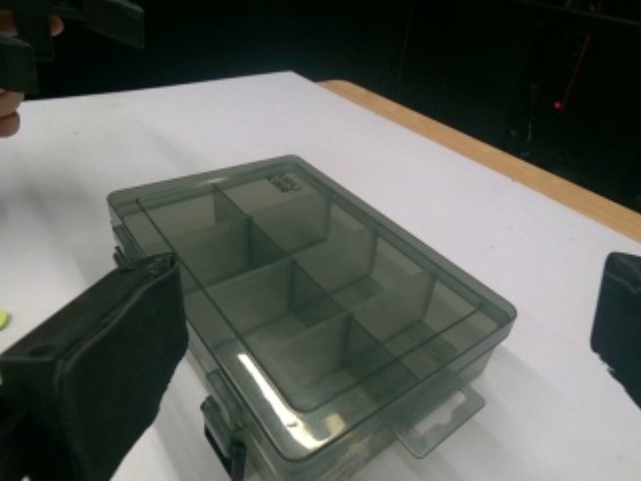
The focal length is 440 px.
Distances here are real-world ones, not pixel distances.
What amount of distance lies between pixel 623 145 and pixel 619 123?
0.259 feet

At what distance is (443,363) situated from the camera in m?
0.18

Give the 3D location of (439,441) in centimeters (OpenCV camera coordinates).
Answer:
(4.6, 7.7, 16.3)

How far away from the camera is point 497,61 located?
1370 mm

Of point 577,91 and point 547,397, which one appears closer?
point 547,397

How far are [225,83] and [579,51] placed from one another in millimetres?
1608

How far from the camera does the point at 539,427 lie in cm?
20.7

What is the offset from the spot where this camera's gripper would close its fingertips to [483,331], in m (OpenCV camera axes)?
(0.059, 0.035, 0.083)

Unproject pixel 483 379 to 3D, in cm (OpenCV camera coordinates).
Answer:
(8.8, 7.5, 22.9)

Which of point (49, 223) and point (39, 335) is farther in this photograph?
point (49, 223)

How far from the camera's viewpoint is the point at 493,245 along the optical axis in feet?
1.08

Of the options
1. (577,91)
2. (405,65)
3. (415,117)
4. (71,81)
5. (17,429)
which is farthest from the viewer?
(577,91)

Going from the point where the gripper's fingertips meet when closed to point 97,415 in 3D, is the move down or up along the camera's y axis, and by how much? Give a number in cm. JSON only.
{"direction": "down", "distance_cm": 1.7}

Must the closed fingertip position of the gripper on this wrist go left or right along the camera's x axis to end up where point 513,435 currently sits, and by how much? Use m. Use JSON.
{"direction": "right", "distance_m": 0.077}

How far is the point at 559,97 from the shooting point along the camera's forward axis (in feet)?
5.70

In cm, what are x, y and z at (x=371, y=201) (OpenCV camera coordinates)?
(4.4, -3.4, 37.2)

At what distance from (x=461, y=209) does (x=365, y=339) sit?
0.21 m

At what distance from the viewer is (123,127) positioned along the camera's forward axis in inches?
18.12

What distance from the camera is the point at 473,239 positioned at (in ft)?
1.09

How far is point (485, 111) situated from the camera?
57.59 inches

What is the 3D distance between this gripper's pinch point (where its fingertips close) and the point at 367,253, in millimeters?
162

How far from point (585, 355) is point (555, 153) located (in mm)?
1839

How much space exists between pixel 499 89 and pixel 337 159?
1202 millimetres

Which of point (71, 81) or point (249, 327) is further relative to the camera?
point (71, 81)

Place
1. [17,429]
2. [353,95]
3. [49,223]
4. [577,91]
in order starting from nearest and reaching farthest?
[17,429] < [49,223] < [353,95] < [577,91]

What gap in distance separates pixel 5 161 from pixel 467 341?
1.327 ft

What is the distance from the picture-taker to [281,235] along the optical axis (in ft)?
0.95
